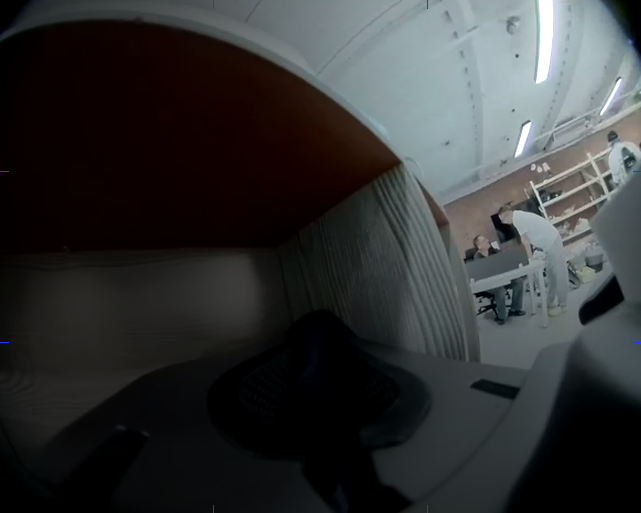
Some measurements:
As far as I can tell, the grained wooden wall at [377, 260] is 8.9 centimeters from the camera.
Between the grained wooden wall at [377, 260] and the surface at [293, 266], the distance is 8.0 centimeters.
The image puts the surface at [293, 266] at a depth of 14.6 centimeters.
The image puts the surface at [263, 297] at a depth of 14.3 centimeters.
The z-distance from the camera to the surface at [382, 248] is 8.6 centimeters.
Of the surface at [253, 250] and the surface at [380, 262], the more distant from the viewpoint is the surface at [253, 250].
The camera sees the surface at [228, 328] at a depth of 11.5 centimeters.
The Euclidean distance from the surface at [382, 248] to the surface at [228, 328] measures 12.6 centimeters.
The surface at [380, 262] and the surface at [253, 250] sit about 11.5 centimeters from each other.
